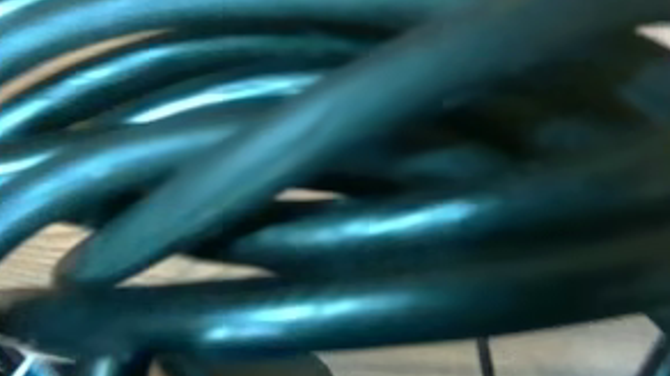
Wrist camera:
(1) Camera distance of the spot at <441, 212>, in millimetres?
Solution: 63 millimetres
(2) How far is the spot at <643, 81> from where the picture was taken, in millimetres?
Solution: 70 millimetres
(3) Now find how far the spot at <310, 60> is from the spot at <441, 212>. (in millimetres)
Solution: 21 millimetres
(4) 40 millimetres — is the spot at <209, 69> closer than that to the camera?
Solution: no
